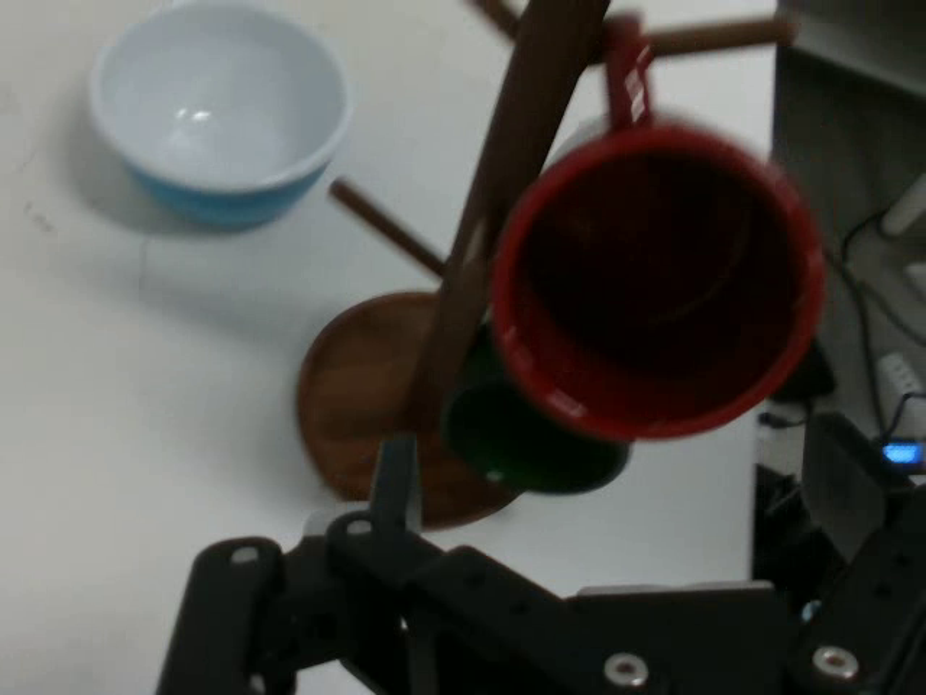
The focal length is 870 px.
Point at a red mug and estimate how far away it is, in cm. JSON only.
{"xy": [657, 281], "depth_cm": 35.9}
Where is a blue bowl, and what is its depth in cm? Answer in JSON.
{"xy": [220, 102], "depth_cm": 55.1}
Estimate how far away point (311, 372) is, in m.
0.475
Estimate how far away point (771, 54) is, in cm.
72.3
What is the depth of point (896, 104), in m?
1.663
